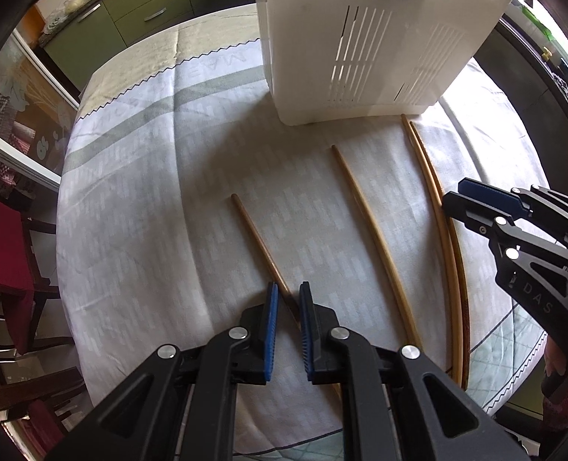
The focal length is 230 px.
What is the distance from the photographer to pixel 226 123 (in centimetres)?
15.3

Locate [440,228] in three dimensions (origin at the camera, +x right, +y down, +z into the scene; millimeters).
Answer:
(111, -2, 135)

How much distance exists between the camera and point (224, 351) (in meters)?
0.07

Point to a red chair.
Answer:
[6,250]

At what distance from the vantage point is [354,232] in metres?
0.14

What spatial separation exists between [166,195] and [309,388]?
157 mm

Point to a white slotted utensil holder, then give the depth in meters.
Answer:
(363, 46), 0.082 meters

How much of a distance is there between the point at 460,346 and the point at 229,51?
1.085 feet

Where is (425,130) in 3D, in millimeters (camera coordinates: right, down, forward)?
(118, -85, 152)

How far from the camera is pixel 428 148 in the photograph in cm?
14.9

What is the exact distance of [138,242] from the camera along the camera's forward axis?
5.31 inches

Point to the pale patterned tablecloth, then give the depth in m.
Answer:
(140,213), 0.139 m

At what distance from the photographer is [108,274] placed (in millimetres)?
130

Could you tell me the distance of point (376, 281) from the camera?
0.426 ft

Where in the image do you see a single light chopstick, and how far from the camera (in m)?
(367, 213), 0.137 m

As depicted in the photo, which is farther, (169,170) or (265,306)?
(169,170)

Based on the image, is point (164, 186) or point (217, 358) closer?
point (217, 358)

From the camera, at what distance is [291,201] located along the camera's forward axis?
14.0 cm

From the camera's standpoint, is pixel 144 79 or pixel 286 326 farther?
pixel 144 79

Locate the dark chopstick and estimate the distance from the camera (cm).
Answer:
(255, 235), 13.5 cm

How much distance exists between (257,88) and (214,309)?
6.58 inches

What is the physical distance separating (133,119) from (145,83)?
0.05 m
